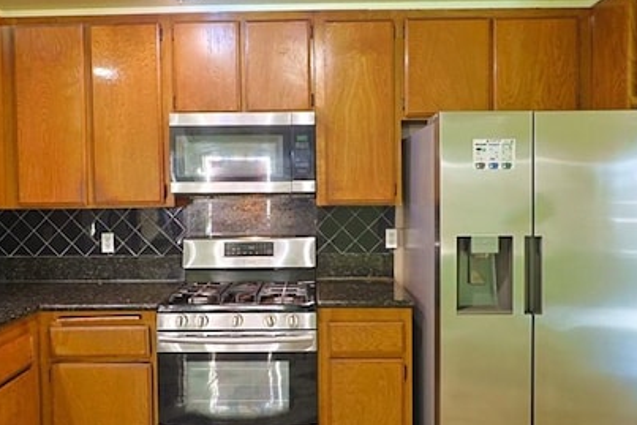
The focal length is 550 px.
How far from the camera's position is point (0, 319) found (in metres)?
2.18

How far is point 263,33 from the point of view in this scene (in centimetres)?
282

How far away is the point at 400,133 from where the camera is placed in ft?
9.44

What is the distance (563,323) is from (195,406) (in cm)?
164

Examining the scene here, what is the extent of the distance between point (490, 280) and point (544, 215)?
339 millimetres

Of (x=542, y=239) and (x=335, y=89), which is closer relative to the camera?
(x=542, y=239)

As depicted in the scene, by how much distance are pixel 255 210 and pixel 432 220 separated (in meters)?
1.11

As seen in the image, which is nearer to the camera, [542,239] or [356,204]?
[542,239]

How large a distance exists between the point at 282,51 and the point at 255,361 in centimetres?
154

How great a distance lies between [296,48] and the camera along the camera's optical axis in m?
2.83

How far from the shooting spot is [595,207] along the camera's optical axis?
2295 mm

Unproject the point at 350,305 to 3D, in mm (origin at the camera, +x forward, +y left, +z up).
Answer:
(2562, -144, -433)

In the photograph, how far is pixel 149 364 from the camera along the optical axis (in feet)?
8.29

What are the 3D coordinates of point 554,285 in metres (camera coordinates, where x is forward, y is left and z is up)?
(2.30, -0.96, -0.30)

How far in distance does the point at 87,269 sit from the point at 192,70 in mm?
1266

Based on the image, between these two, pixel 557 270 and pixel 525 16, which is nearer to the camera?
pixel 557 270

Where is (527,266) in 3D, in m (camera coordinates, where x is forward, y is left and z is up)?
(2.30, -0.85, -0.22)

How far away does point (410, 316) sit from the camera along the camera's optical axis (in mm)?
2583

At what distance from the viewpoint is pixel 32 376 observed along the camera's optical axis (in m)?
2.43

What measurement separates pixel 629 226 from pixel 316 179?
4.56 ft

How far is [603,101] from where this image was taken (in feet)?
8.93
